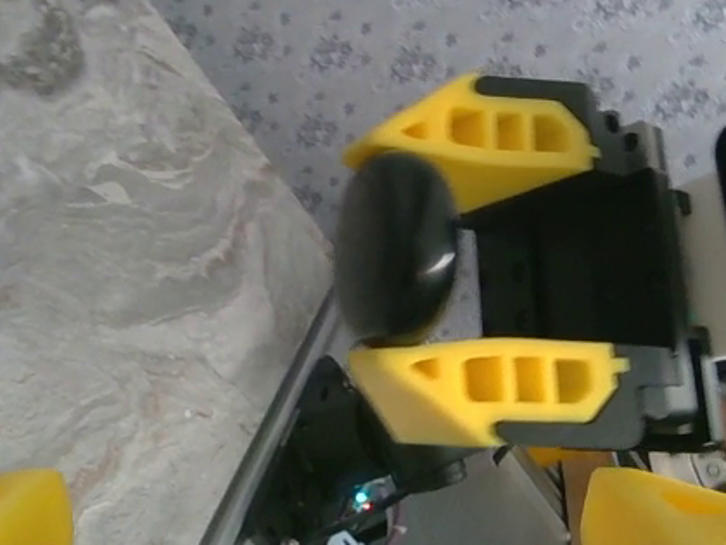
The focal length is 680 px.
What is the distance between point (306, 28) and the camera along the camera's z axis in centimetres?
69.9

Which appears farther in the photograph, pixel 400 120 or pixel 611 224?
pixel 611 224

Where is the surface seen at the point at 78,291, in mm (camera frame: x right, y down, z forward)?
(-183, 12, 424)

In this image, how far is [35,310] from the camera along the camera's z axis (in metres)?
0.392

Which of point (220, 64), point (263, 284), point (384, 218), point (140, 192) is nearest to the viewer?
point (384, 218)

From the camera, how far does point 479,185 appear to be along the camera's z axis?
0.196m

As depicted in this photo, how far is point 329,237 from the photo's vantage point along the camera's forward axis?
0.809 meters

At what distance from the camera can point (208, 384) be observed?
19.13 inches

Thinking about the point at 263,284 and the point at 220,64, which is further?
the point at 220,64

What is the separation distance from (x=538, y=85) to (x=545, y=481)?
0.833 m

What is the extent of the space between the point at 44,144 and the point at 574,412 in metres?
0.412

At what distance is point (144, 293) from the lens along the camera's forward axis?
0.473 meters

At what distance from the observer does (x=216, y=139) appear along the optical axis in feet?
2.096

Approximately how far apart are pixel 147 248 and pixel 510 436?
0.390 m

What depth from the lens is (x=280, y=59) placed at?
2.364ft

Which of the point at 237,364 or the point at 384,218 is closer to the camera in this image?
the point at 384,218

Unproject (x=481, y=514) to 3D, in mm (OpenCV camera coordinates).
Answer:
(125, 259, 742)

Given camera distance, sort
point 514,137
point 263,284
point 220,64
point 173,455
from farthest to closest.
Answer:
1. point 220,64
2. point 263,284
3. point 173,455
4. point 514,137

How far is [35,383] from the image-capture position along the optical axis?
1.219 ft

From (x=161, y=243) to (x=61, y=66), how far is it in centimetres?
15.6

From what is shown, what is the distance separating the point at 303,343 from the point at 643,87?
0.409 metres

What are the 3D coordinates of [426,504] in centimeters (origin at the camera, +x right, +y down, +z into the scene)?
(5.9, 22.2, 66.1)

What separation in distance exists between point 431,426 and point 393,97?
23.35 inches
